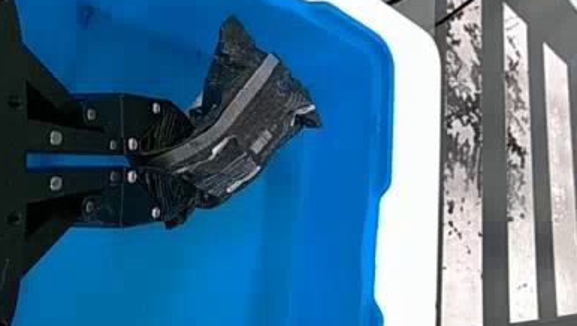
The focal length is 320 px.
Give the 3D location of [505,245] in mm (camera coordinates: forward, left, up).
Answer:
(1996, -1376, -526)

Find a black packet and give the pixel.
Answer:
(241,132)

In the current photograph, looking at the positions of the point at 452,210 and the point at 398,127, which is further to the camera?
the point at 452,210

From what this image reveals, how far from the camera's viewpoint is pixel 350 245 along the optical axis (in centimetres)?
23.0

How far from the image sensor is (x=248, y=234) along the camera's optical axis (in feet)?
0.839

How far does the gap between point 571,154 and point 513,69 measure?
1184mm

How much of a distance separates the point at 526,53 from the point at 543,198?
3.798 feet

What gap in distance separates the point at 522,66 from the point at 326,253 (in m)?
2.926

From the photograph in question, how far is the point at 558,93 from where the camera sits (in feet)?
9.142

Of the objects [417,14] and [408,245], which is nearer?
[408,245]

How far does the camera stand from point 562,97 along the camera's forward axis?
2.837 m

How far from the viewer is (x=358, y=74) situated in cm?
25.6

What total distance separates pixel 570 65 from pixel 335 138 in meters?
4.017

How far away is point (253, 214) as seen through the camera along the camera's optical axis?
0.852ft

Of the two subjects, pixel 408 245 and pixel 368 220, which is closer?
pixel 368 220

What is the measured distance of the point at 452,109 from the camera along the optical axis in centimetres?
180.3

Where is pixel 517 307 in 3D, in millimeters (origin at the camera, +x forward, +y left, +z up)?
(2001, -1457, -918)

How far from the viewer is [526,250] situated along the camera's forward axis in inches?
84.23
